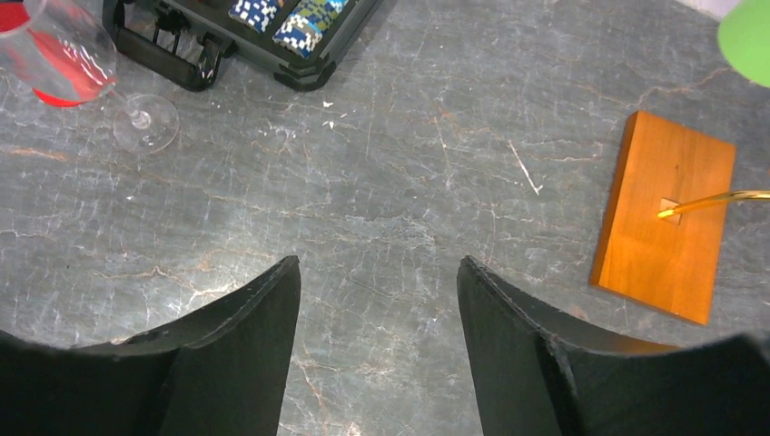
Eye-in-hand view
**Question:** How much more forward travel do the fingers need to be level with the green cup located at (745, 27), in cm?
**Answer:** Around 20.3 cm to go.

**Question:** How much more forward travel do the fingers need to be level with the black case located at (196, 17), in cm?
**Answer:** Around 32.2 cm to go.

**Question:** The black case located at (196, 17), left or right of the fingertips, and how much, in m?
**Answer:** I'd say 0.186 m left.

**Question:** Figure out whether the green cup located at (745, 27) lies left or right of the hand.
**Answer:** It's right for the green cup located at (745, 27).

